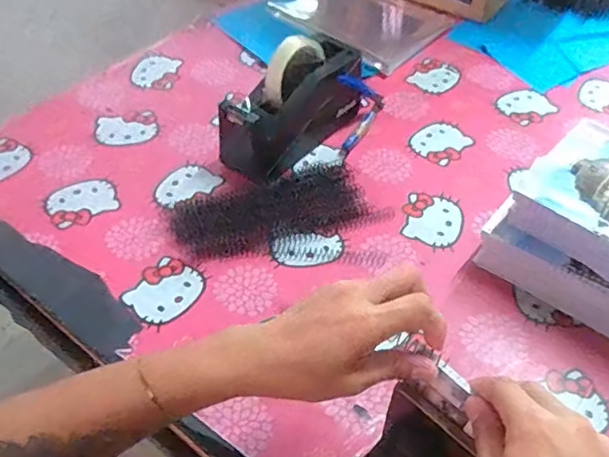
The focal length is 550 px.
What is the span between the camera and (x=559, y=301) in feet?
1.80

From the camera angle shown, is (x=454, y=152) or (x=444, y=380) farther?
(x=454, y=152)

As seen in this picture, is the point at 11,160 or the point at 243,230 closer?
the point at 243,230

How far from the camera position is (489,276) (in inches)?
23.33

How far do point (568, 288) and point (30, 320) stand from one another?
554 millimetres

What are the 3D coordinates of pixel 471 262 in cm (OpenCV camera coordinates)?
(19.0, 4.0, 60.6)

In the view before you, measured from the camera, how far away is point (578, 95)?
2.663 ft

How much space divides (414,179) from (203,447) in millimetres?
413

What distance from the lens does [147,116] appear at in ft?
2.61

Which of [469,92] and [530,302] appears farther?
[469,92]

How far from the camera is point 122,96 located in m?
0.83

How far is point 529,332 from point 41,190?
0.60 metres

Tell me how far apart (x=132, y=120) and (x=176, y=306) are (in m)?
0.32

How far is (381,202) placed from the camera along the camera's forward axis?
0.67 m

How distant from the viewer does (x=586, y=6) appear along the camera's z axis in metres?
0.99

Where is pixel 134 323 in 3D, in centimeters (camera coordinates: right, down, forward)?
(-17.3, 9.9, 56.6)

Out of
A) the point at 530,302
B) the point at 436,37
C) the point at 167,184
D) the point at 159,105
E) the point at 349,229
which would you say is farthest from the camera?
the point at 436,37

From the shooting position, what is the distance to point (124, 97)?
83.0 cm

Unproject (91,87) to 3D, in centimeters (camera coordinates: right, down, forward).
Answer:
(-30.4, -19.9, 84.6)

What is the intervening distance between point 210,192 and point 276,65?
0.559 feet

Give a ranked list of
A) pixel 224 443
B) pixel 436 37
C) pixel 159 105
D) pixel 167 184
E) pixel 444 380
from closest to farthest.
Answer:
pixel 444 380
pixel 224 443
pixel 167 184
pixel 159 105
pixel 436 37

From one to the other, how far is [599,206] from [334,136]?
0.36 meters

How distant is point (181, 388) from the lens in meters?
0.35
